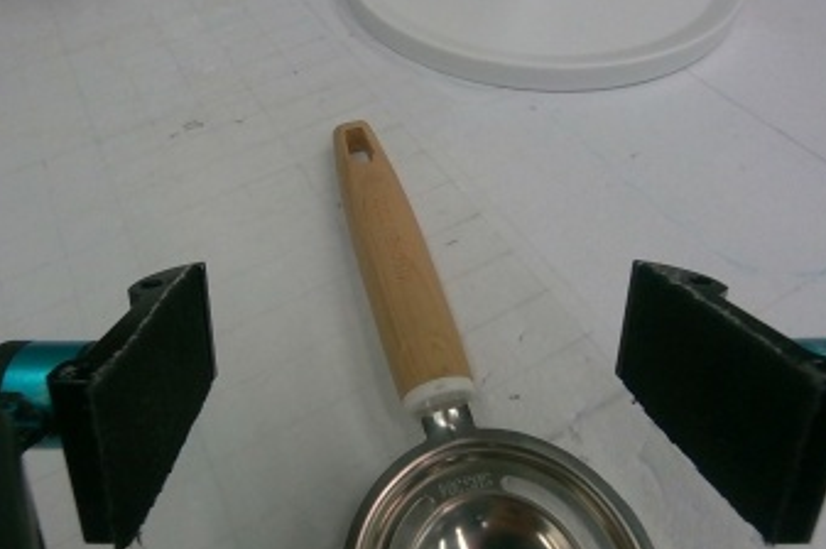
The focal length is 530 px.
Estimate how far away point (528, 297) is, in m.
0.175
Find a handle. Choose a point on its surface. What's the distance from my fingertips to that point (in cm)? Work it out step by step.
Where the fingertips would meet: pixel (401, 302), depth ≈ 11.2 cm
Handle: pixel (420, 336), depth ≈ 15.0 cm
Ahead = object depth - fingertip depth = 15.0 - 11.2 = 3.8 cm
Right of the fingertips ≈ 0.8 cm
Down from the fingertips ≈ 1.2 cm
Distance = sqrt(ahead^2 + right^2 + down^2) = sqrt(3.8^2 + 0.8^2 + 1.2^2) = 4.1 cm
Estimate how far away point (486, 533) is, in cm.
13.3
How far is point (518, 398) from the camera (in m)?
0.155
